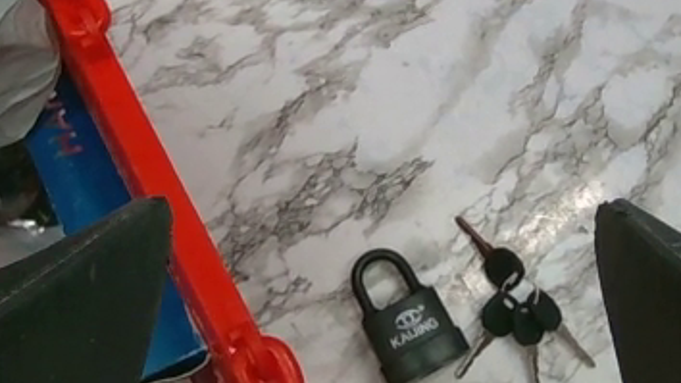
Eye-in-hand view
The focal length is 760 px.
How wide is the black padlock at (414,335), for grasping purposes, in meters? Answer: 0.050 meters
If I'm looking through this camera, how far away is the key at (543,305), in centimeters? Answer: 50.4 centimeters
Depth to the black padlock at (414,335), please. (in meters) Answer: 0.472 meters
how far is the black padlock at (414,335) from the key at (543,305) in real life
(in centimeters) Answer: 9.3 centimeters
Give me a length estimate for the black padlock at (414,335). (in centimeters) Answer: 9.0 centimeters
